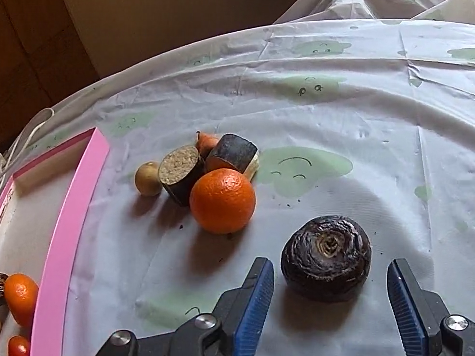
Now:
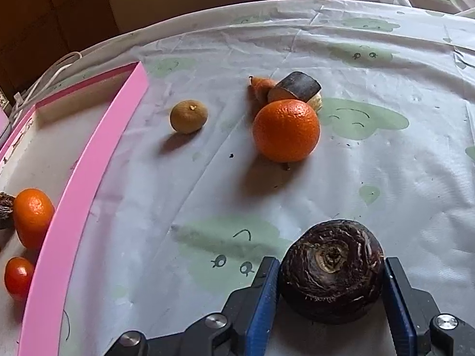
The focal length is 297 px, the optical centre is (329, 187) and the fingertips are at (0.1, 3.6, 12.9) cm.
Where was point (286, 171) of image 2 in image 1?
[230, 241]
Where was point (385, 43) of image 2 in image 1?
[333, 70]
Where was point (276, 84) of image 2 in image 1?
[215, 145]
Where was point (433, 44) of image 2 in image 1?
[385, 62]
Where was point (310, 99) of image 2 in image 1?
[244, 162]
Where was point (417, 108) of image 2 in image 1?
[363, 145]
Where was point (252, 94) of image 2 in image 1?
[199, 153]
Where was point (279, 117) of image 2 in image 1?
[208, 193]
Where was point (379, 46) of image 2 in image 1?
[327, 75]
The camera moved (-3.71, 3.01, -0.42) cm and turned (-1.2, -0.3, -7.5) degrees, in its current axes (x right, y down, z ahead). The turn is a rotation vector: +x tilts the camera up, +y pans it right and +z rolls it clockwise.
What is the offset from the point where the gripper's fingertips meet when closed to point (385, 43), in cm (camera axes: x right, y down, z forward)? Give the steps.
Match in image 1: (333, 70)
Lens distortion: too large to triangulate
Estimated depth ≈ 28.0 cm
Right of the camera ≈ 5.9 cm
Down from the camera ≈ -15.0 cm
From the fingertips = (right, down, depth) - fingertips = (5.9, -15.0, 28.0) - (0.1, 3.6, 12.9) = (5.8, -18.6, 15.1) cm
Between the fingers? no
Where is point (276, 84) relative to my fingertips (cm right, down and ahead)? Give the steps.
Match in image 1: (215, 145)
Lens distortion: small
With the camera's turn undone = (215, 145) rotated by (1.2, 0.3, 7.5) degrees = (223, 124)
Shift in x = 223 - 276 = -53 px
Pixels from centre = 223 - 329 = -106 px
Depth = (focal length * move right - pixels from centre * move ahead) / shift = (297 * (-3.71) - (-106) * (-0.42)) / (-53) = (-1101.87 - 44.52) / (-53) = -1146.39 / (-53) = 21.6 cm
Right of the camera ≈ -4.0 cm
Down from the camera ≈ -7.9 cm
From the fingertips = (right, down, depth) - fingertips = (-4.0, -7.9, 21.6) - (0.1, 3.6, 12.9) = (-4.1, -11.5, 8.7) cm
Between the fingers? no
